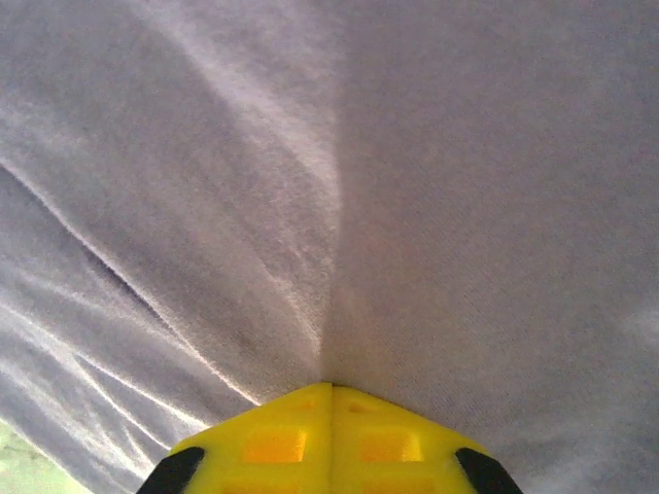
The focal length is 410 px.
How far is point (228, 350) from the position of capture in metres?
0.10

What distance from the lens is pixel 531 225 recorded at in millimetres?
62

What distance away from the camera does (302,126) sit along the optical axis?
66mm

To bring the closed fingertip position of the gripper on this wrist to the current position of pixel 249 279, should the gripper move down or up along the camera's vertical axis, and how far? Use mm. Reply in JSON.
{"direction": "up", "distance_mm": 30}

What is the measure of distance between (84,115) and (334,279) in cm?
5.8

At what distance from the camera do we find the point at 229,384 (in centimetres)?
10.5

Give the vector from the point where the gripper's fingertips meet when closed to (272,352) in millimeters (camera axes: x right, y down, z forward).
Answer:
(-14, -12, 1)

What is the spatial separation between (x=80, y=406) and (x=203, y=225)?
0.328 ft

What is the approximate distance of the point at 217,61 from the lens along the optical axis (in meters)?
0.07

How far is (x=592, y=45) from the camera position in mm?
49

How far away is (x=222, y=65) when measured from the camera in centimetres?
6.5

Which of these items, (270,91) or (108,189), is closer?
(270,91)

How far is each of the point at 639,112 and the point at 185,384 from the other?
4.46 inches

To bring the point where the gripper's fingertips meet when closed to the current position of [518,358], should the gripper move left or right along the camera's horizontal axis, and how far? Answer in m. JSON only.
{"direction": "right", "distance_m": 0.034}

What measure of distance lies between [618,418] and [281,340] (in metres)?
0.07

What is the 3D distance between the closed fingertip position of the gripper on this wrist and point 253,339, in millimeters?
24

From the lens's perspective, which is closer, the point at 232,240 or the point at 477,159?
the point at 477,159

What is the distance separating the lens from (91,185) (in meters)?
0.09

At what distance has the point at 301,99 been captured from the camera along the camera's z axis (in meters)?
0.06

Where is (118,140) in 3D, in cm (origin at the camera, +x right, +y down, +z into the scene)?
(-4.1, -2.1, 7.9)

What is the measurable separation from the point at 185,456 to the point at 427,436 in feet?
0.13

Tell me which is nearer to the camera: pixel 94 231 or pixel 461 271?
pixel 461 271

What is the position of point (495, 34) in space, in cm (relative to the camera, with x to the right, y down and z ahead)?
(2.2, -2.8, 5.2)

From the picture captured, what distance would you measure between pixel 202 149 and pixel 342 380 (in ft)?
0.19

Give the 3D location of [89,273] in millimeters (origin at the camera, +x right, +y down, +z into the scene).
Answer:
(-61, 6, 102)
